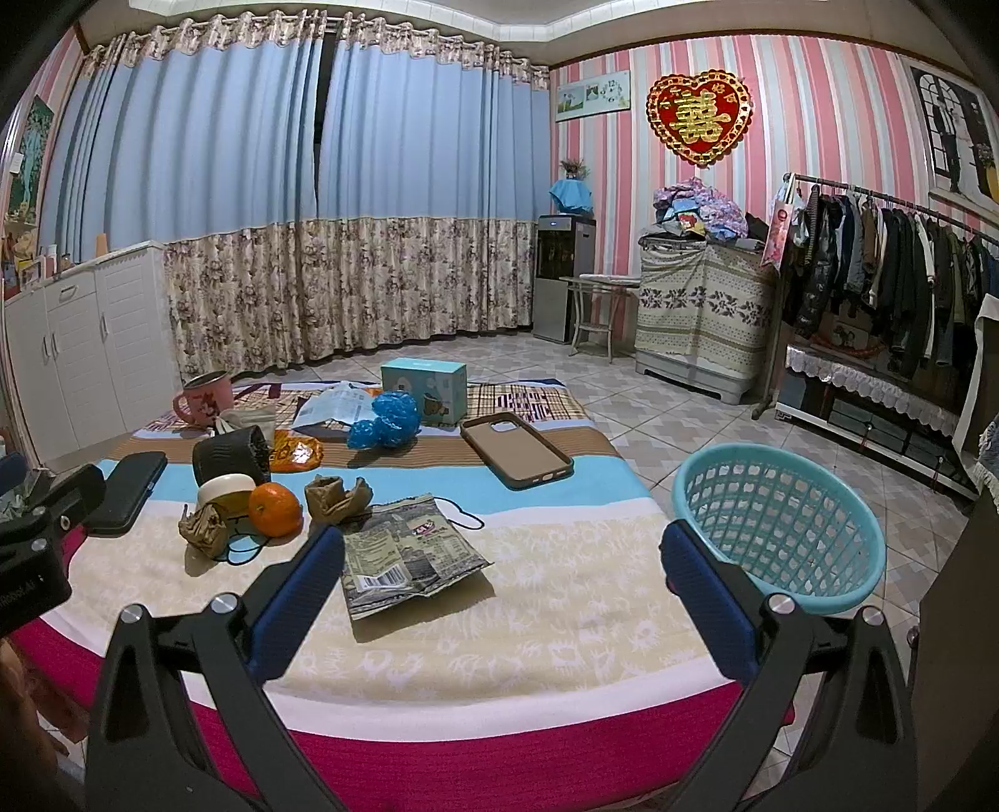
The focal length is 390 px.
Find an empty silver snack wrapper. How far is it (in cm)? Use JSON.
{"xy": [406, 550], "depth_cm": 25.6}
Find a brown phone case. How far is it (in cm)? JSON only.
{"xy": [516, 447], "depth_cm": 43.3}
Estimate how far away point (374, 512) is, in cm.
31.0
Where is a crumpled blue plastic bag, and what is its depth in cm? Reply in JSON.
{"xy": [388, 422], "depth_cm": 41.4}
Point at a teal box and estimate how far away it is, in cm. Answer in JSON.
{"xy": [425, 391], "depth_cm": 48.7}
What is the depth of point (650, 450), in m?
1.430
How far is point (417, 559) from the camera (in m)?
0.243
